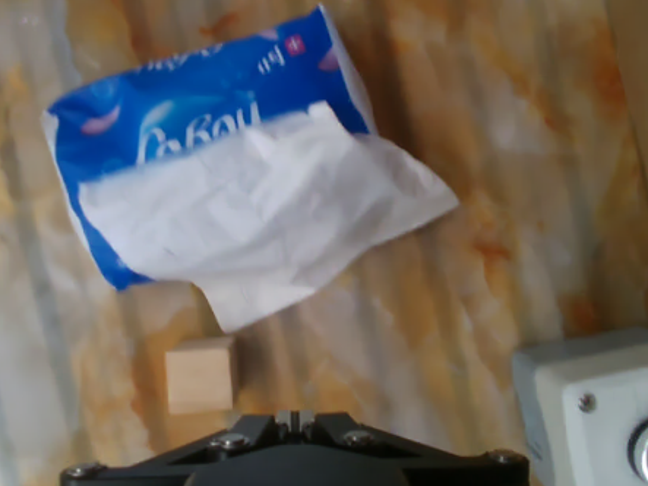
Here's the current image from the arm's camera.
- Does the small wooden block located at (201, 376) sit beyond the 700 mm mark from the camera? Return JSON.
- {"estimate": false}
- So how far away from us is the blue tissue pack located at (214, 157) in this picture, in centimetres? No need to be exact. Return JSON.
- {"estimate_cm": 28}
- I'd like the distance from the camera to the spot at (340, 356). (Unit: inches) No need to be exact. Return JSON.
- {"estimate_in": 14}
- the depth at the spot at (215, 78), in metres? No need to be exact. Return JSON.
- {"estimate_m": 0.29}
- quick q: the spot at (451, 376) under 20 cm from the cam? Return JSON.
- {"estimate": false}
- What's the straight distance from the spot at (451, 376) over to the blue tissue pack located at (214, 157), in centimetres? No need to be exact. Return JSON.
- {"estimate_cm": 17}
